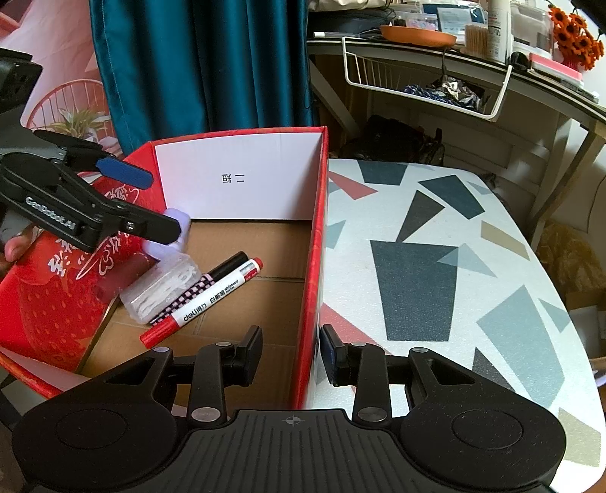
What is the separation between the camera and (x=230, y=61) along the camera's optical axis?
1.415ft

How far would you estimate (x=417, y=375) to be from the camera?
0.233 feet

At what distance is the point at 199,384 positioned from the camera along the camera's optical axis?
0.067 m

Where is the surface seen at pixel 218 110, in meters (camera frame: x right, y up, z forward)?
(-0.150, 0.324, 0.516)

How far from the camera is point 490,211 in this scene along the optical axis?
37.7cm

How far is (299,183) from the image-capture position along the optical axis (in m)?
0.318

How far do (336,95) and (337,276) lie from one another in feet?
2.396

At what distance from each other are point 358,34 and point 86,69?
0.916m

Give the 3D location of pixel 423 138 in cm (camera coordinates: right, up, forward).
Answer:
(43.4, 41.8, 79.0)

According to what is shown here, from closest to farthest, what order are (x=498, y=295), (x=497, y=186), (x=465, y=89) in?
1. (x=498, y=295)
2. (x=465, y=89)
3. (x=497, y=186)

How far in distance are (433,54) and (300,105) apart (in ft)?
1.094

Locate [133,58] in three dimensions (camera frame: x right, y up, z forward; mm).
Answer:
(-318, 421, 392)

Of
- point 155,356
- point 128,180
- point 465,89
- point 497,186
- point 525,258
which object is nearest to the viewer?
point 155,356

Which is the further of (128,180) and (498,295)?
(498,295)

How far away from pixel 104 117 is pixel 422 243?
1.114m

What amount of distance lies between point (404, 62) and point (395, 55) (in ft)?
0.072

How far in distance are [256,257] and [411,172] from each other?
0.350 meters

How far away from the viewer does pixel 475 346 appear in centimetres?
21.6

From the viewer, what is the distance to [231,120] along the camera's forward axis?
1.719 feet

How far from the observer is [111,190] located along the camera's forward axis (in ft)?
0.807

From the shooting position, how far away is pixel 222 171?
319 millimetres

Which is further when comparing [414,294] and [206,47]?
[206,47]

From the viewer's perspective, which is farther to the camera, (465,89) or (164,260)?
(465,89)
